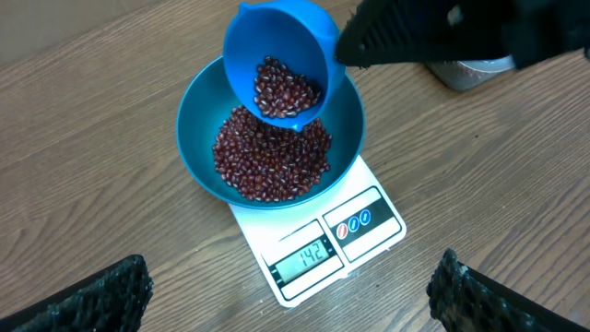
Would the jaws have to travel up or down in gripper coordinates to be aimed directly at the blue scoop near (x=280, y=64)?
up
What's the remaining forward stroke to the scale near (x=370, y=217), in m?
0.189
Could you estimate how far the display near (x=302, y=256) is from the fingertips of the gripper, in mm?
215
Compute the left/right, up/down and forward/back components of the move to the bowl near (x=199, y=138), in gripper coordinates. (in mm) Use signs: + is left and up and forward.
[95, -33, 206]
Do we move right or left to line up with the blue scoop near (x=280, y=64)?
left
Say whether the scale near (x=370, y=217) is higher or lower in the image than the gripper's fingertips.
higher
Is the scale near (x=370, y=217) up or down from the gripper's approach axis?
down
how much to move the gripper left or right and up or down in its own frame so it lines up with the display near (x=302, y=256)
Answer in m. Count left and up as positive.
[-0.007, -0.143]
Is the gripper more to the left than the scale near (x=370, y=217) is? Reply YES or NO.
YES
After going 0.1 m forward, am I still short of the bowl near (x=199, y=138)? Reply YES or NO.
YES
